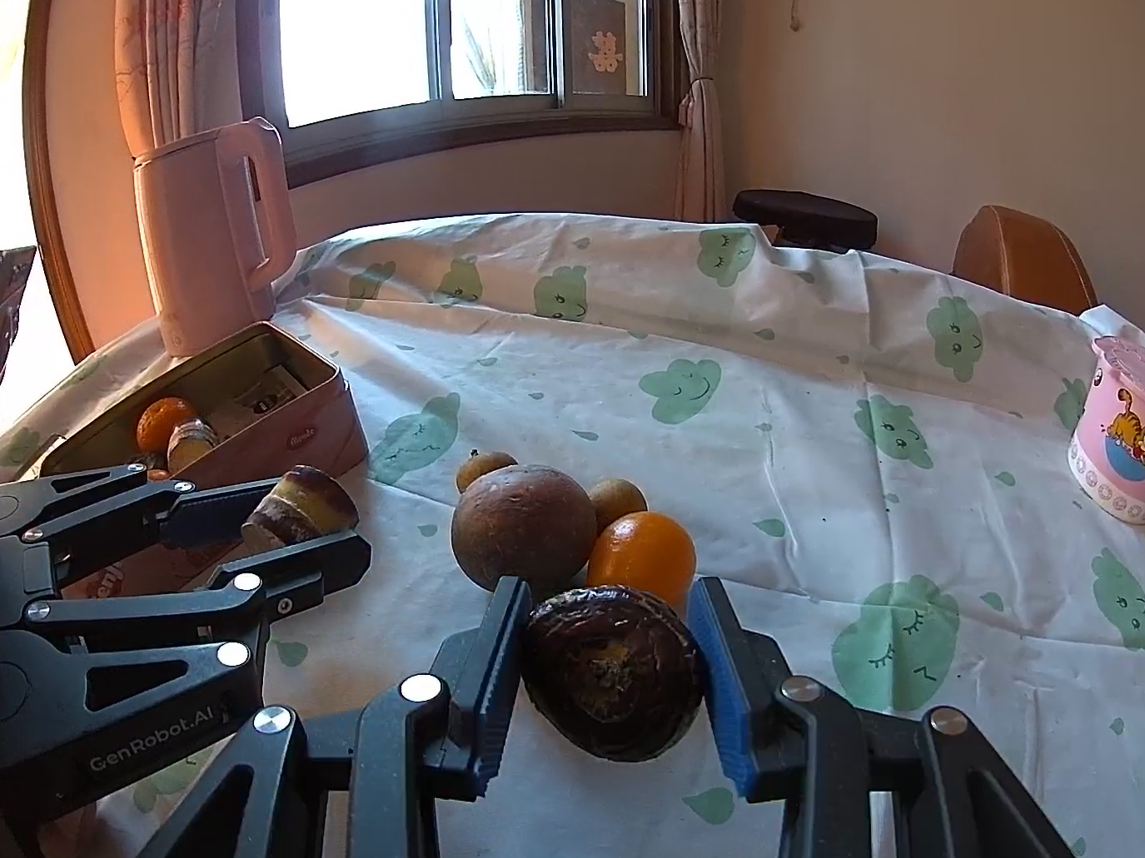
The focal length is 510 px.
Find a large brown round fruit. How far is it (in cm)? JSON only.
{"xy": [523, 521], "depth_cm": 15.1}
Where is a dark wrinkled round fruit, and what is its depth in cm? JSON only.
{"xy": [610, 663], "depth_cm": 9.4}
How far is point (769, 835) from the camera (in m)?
0.106
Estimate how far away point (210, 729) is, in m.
0.067
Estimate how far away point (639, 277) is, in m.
0.345
